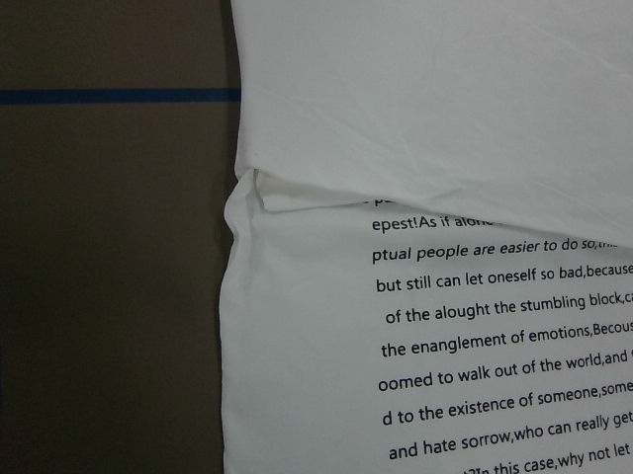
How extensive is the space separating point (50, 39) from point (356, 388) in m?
0.312

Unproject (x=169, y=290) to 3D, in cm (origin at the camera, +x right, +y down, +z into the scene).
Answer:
(-9.6, 3.3, 29.8)

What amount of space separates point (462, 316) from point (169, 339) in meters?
0.203

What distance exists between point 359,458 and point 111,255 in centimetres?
20.9

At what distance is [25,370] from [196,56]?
0.762 ft

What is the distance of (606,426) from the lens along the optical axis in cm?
34.0

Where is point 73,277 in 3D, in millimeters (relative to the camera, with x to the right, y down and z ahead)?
(-153, 24, 288)

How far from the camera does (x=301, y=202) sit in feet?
1.053

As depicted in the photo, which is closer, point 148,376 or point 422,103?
point 148,376

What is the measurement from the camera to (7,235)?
0.284 m

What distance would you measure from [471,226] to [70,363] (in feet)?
0.936

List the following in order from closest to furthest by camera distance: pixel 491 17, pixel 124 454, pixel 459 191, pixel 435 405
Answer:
pixel 124 454 < pixel 435 405 < pixel 459 191 < pixel 491 17

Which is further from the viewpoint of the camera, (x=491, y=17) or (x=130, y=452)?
(x=491, y=17)

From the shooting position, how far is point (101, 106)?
306mm

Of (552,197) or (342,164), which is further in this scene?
(552,197)

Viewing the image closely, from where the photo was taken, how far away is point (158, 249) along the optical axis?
0.301 meters

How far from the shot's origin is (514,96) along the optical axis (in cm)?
36.8

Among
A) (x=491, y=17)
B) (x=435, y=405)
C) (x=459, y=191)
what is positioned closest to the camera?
(x=435, y=405)

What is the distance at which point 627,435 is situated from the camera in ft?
1.123

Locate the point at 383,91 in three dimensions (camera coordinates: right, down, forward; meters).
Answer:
(0.050, -0.112, 0.347)

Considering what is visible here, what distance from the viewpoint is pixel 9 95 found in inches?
11.66

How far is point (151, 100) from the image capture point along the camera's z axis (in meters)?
0.314

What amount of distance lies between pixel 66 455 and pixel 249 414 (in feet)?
0.359
